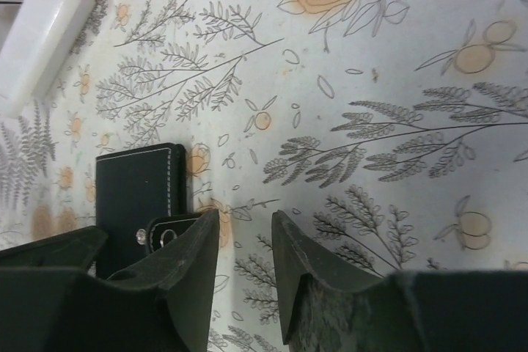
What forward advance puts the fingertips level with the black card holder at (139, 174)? About 4.3 cm.
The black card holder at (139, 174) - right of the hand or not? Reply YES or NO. NO
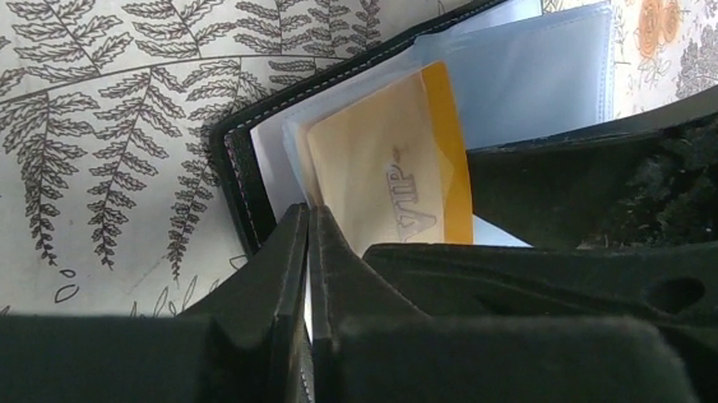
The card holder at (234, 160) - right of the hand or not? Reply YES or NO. NO
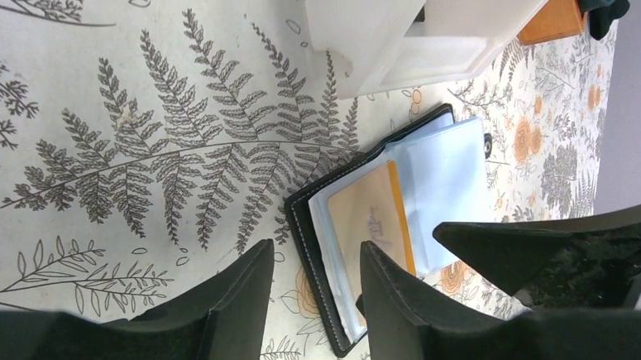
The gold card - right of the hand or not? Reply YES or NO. YES
